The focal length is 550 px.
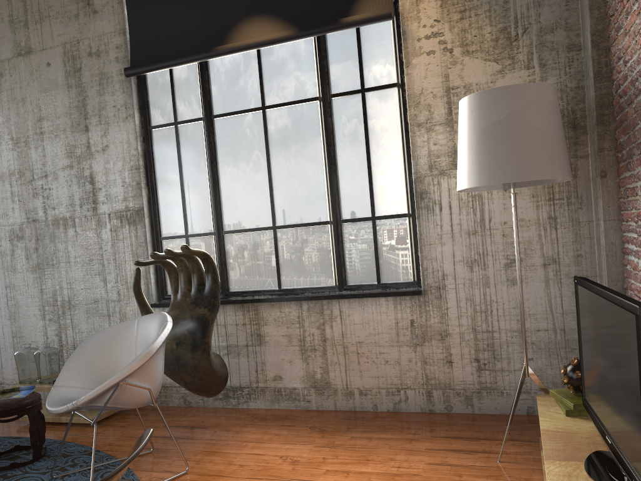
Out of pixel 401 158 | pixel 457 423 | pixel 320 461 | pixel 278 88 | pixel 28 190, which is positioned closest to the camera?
pixel 320 461

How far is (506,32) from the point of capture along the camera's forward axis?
4.02m

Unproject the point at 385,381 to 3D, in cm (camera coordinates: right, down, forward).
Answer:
(52, 99, 449)

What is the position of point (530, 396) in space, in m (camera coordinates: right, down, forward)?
(1.56, 1.02, 4.13)

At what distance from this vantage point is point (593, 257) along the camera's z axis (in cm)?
393

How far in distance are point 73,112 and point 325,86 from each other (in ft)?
8.32

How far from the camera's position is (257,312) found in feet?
15.9

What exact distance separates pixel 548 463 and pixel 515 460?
95 cm

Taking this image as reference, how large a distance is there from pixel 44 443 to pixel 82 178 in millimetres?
2439

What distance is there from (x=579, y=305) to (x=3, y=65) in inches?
226

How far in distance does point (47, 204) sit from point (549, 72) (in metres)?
4.69

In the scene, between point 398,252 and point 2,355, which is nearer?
point 398,252

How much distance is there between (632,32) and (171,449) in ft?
12.8

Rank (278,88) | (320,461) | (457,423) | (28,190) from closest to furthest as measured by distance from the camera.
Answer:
1. (320,461)
2. (457,423)
3. (278,88)
4. (28,190)

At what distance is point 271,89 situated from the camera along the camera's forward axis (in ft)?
15.6

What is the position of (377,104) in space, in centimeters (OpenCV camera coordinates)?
(46, -124, 447)

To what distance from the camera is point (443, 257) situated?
4.27 meters

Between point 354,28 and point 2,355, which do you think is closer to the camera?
point 354,28

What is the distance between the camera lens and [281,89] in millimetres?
4735

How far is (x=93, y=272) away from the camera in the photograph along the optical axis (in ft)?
17.7

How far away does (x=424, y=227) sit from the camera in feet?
14.1

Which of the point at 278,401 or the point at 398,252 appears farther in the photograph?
the point at 278,401

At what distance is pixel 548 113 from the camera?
3235 mm
